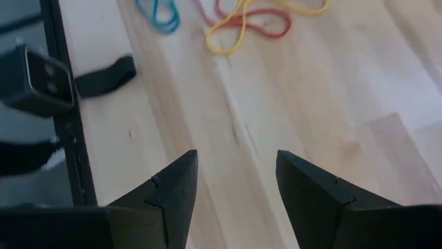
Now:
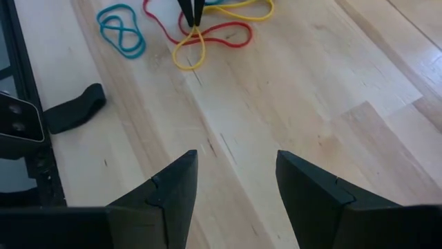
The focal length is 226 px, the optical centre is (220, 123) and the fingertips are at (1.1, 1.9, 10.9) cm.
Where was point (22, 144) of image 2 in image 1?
[53, 105]
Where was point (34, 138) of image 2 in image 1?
[64, 100]
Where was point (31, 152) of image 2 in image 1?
[60, 114]
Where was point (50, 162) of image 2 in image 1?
[76, 125]
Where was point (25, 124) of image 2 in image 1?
[57, 87]
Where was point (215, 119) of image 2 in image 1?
[242, 109]
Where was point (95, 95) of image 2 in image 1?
[126, 67]
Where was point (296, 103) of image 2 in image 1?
[324, 104]
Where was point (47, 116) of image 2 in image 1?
[78, 82]
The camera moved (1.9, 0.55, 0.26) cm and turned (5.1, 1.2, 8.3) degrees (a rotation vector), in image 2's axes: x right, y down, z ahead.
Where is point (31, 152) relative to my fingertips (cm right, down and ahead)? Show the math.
Match in image 1: (60, 114)
Lens distortion: small
With the camera's turn undone = (60, 114) rotated by (-5.1, -1.2, -8.3) degrees = (54, 158)
Shift in x = 54 - 31 = 23 px
Pixels from centre = 54 - 220 = -166 px
Depth = (focal length * move right - pixels from centre * move ahead) / shift = (226 * 1.9 - (-166) * 0.26) / 23 = (429.4 - (-43.16)) / 23 = 472.56 / 23 = 20.5 cm
Right of the camera ~ -17.4 cm
Down from the camera ~ 2.7 cm
Offset = (right, down, depth) - fingertips = (-17.4, 2.7, 20.5) - (1.1, 1.9, 10.9) = (-18.5, 0.8, 9.6) cm
Between the fingers? no
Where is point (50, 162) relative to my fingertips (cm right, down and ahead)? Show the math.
Match in image 1: (76, 125)
Lens distortion: small, but the parallax is too slight for a reliable depth
Depth ~ 20.3 cm
Right of the camera ~ -15.5 cm
Down from the camera ~ 3.5 cm
Offset = (right, down, depth) - fingertips = (-15.5, 3.5, 20.3) - (1.1, 1.9, 10.9) = (-16.6, 1.6, 9.4) cm
Between the fingers? no
